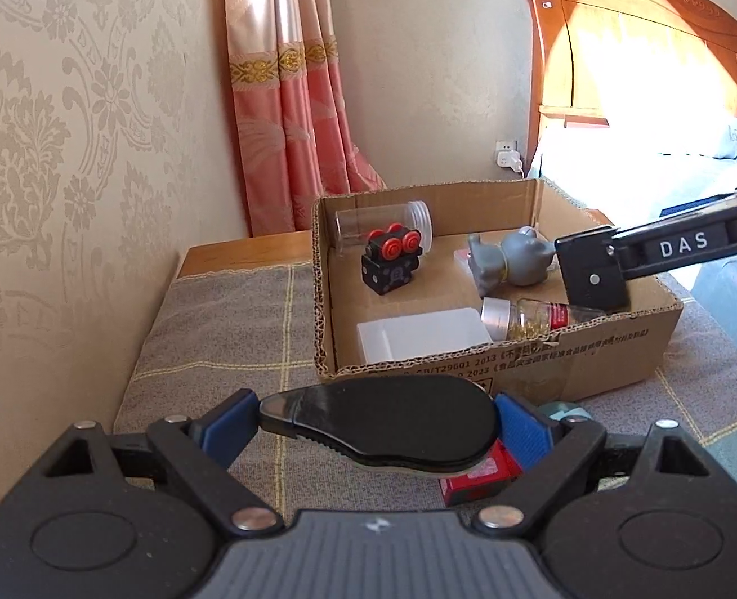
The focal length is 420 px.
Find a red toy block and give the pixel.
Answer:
(475, 474)

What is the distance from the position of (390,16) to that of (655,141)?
99.6 cm

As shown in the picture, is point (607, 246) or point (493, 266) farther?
point (493, 266)

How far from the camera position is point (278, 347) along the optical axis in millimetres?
346

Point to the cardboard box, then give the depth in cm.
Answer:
(579, 362), 24.1 cm

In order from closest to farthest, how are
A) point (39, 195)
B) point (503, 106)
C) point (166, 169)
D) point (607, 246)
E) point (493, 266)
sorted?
1. point (607, 246)
2. point (39, 195)
3. point (493, 266)
4. point (166, 169)
5. point (503, 106)

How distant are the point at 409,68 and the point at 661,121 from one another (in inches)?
36.59

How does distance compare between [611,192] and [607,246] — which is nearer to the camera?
[607,246]

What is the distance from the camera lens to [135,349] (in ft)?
1.168

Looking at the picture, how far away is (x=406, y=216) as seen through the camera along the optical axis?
0.404 metres

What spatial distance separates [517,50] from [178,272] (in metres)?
1.389

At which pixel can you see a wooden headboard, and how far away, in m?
(631,57), 1.102 m

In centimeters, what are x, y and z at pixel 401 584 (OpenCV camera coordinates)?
(0.4, 3.8, 4.6)

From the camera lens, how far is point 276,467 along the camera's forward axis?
0.253m

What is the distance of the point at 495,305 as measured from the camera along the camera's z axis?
0.922 feet

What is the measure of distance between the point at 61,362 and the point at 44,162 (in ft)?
0.466

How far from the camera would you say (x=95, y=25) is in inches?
10.22

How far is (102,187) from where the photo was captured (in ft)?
1.018

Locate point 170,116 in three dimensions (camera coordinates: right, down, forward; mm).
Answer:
(-264, -242, 477)

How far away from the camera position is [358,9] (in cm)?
113.5

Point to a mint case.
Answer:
(564, 411)
